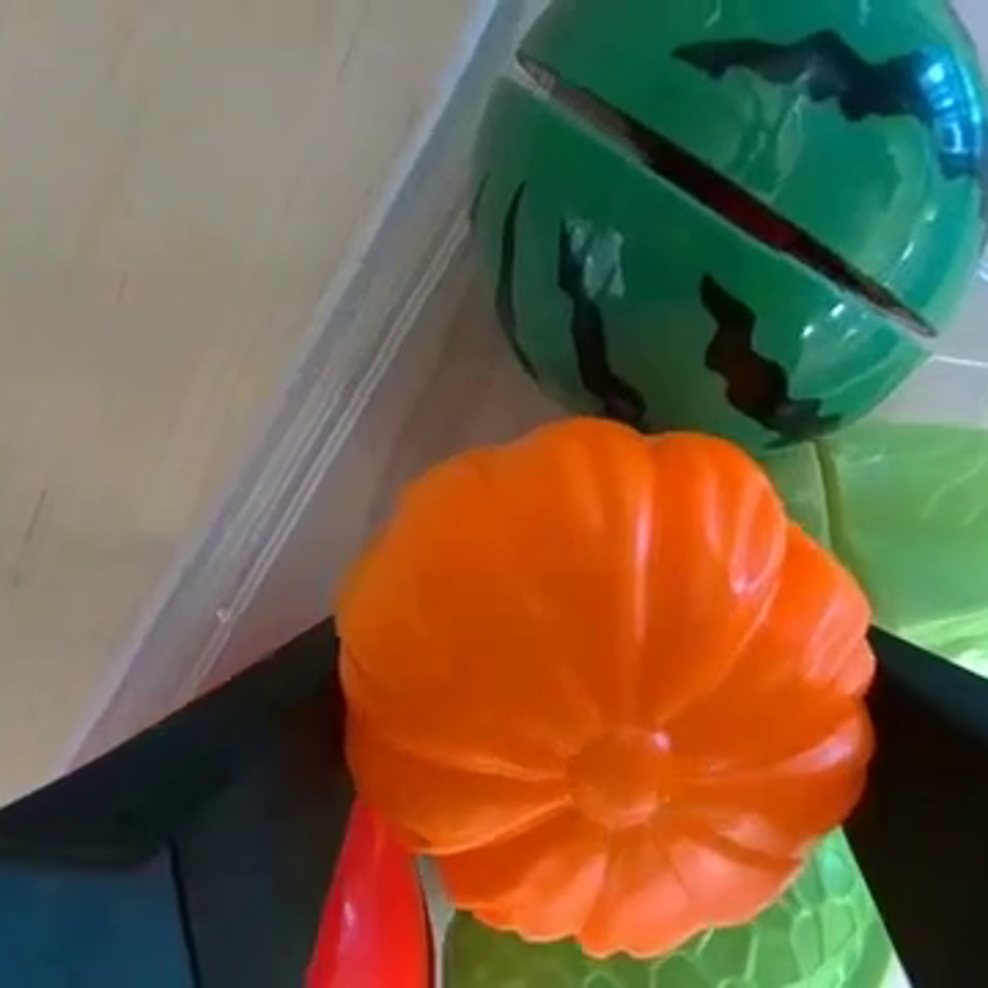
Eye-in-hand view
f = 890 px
the orange pumpkin located at [605, 690] fingertip range ... 34 millimeters
